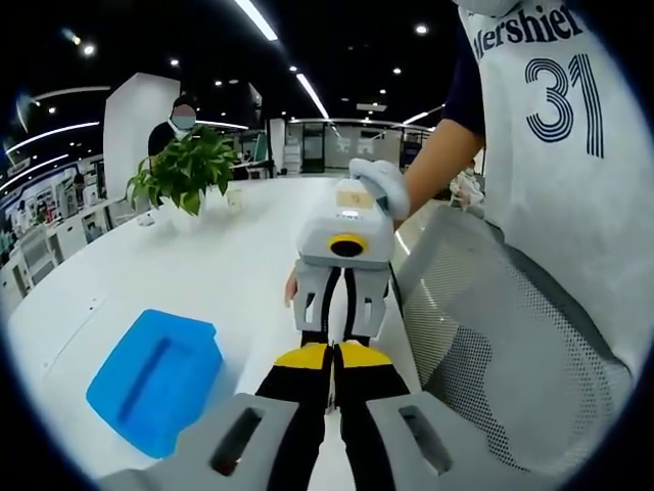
**please estimate depth for the potted plant at x=185, y=169
Reply in plain English.**
The distance from the camera to the potted plant at x=185, y=169 is 460 millimeters.

**Quick one: depth of pixel x=438, y=152? Reply in plain English.**
The photo places pixel x=438, y=152 at a depth of 260 millimeters.

**Hey, which is nearer the camera, pixel x=255, y=93 or pixel x=311, y=234? Reply in plain English.**
Of pixel x=255, y=93 and pixel x=311, y=234, the shallower in depth is pixel x=311, y=234.

**Looking from the camera, how much further away is pixel x=268, y=189 than pixel x=344, y=257? Reply in plain English.**
In this image, pixel x=268, y=189 is behind pixel x=344, y=257 by roughly 1085 millimeters.

**What is the direct line distance between the potted plant at x=185, y=169 and pixel x=344, y=257? Reply in plain English.**
The vector from the potted plant at x=185, y=169 to pixel x=344, y=257 has a length of 544 millimeters.

**Distance of pixel x=268, y=189 relative to pixel x=438, y=152? Reply in plain English.**
A straight line from pixel x=438, y=152 to pixel x=268, y=189 would be 1138 millimeters long.

